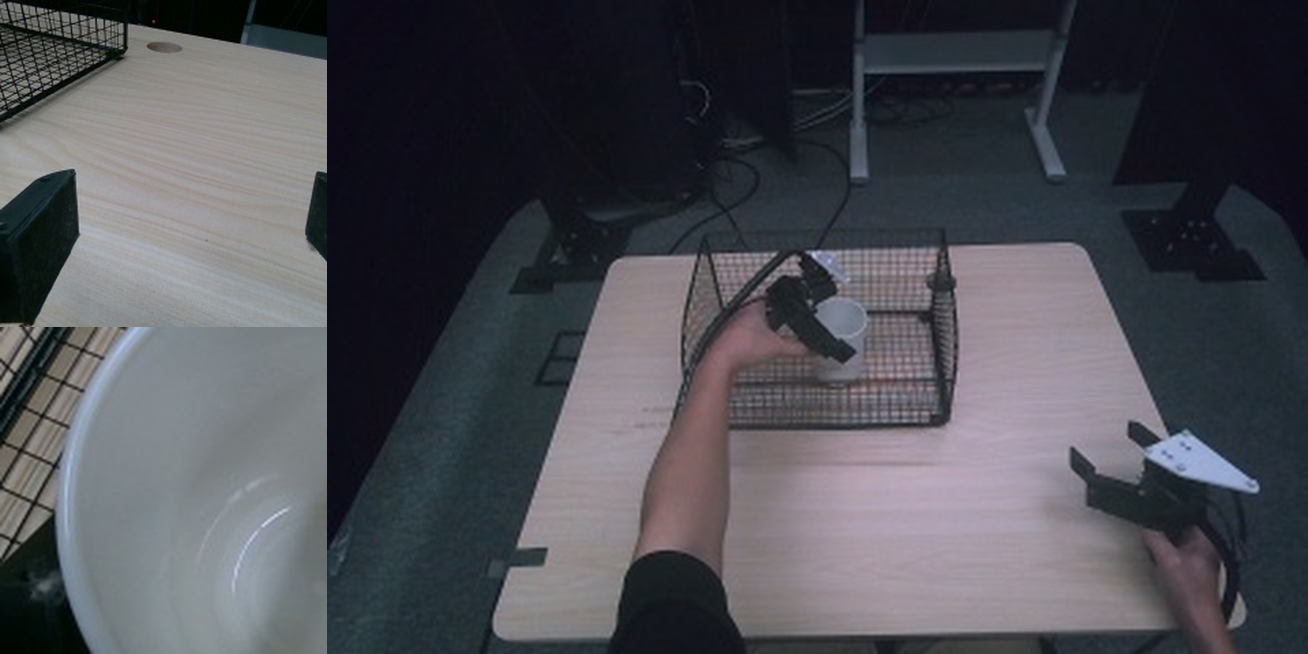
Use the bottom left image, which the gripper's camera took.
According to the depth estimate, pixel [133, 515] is 7.7 centimetres from the camera.
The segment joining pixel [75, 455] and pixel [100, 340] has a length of 14.3 centimetres.
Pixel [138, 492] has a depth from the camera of 7.8 centimetres.
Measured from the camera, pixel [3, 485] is 19.1 centimetres away.
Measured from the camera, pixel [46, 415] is 19.3 centimetres away.
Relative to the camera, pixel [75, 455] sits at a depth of 6.3 centimetres.
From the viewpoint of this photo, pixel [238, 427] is 9.1 centimetres away.
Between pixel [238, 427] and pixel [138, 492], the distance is 2.3 centimetres.
